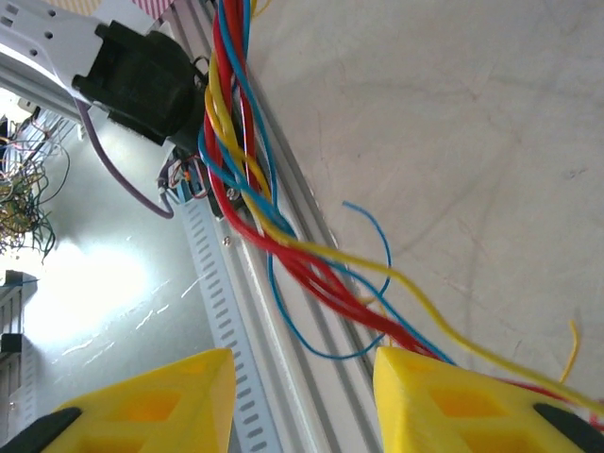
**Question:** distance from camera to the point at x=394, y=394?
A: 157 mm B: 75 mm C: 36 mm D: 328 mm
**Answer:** B

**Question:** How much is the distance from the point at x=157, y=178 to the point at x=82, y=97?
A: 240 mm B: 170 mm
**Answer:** B

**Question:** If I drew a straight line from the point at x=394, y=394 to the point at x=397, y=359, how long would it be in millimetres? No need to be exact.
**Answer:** 9 mm

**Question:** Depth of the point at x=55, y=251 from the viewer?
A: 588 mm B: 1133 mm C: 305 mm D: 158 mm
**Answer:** A

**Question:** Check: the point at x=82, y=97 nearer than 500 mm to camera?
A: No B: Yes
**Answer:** B

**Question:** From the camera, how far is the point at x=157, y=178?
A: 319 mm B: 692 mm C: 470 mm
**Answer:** C

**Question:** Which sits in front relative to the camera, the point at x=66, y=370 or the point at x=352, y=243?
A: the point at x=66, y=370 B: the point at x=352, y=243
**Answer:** B

